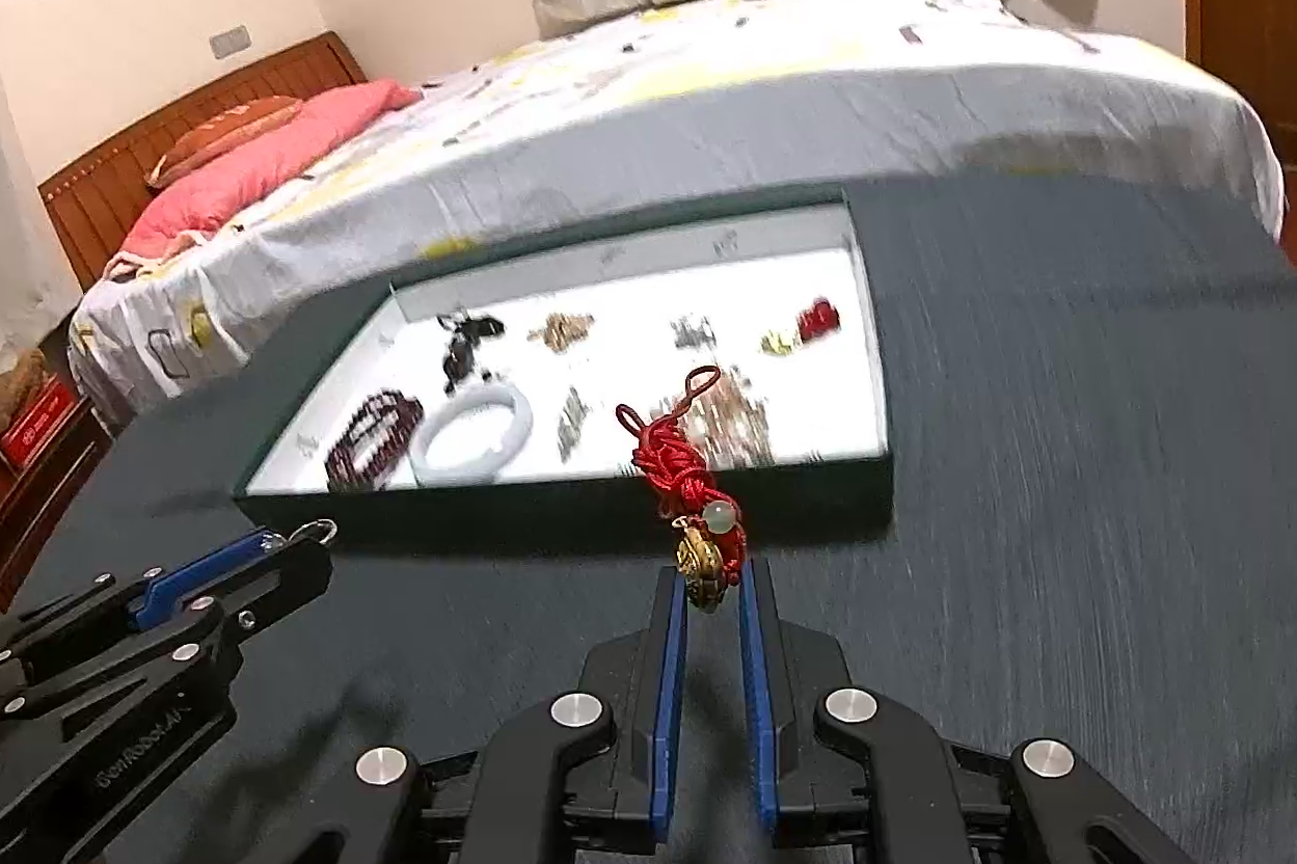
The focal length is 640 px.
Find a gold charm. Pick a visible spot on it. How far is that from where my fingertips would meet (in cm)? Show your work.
Where the fingertips would meet: pixel (719, 603), depth ≈ 12.9 cm
Gold charm: pixel (696, 554), depth ≈ 12.2 cm
Forward = object depth - fingertip depth = 12.2 - 12.9 = -0.7 cm
Right of the fingertips ≈ -0.5 cm
Down from the fingertips ≈ -1.2 cm
Total distance = √(forward² + right² + down²) = √((-0.7)² + (-0.5)² + (-1.2)²) = 1.5 cm
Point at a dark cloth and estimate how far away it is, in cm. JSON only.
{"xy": [1215, 530], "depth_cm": 17.4}
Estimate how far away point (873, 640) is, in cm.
18.6
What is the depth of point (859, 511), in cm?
21.3
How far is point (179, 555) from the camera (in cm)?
29.5
